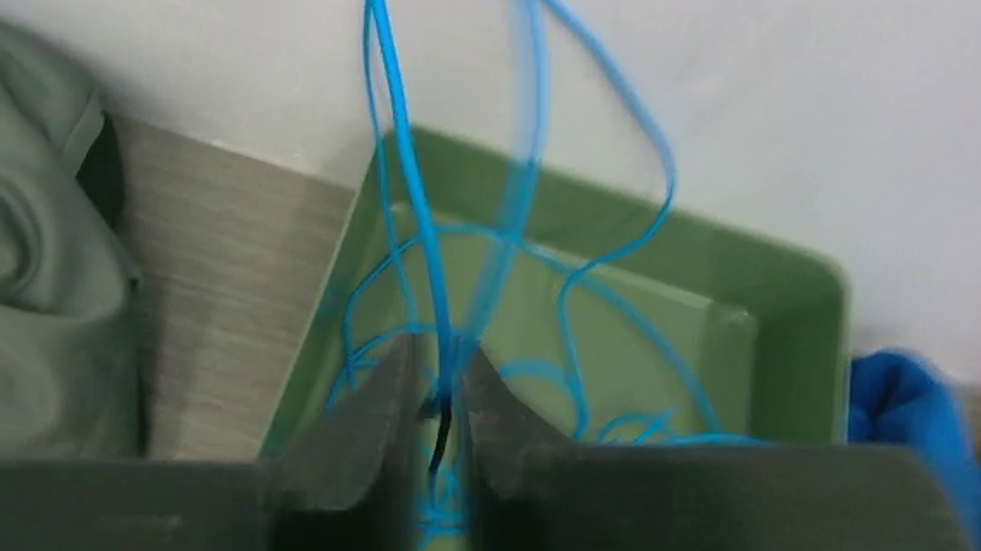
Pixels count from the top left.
### how far is the green tray seen at 749,309 in front of gripper along the direction its pointing
I need it in cm. Reply in plain English.
9.1 centimetres.

### Which way is the soft blue cloth seen at 902,405, left or right of the gripper jaws? Reply in plain English.
Right, that's it.

### Checking alignment with the green tray seen at 749,309: does the arm go left or right? Reply in plain English.
right

